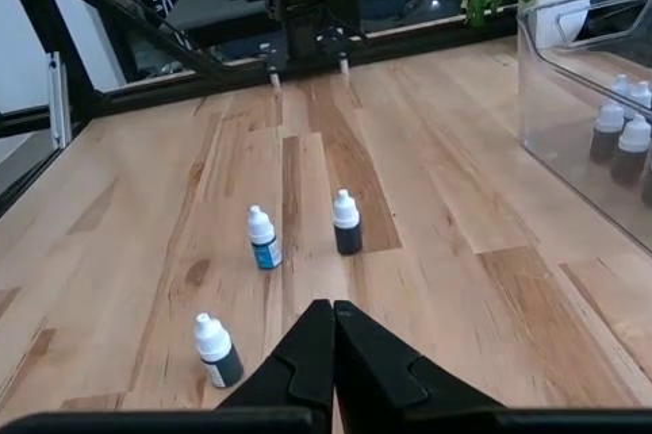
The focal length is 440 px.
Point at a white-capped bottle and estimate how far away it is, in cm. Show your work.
Position in the image: (345, 212)
Endpoints: (343, 189), (351, 253)
Apparent span = sqrt((351 - 343)**2 + (253 - 189)**2) = 64 px
Real span ~ 4.7 cm
Depth = focal length * real span / apparent span = 440 * 4.7 / 64 = 32.3 cm
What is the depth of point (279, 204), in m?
0.396
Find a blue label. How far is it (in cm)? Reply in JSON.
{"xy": [267, 253], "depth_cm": 31.8}
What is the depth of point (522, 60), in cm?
35.9
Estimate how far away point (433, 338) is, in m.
0.248
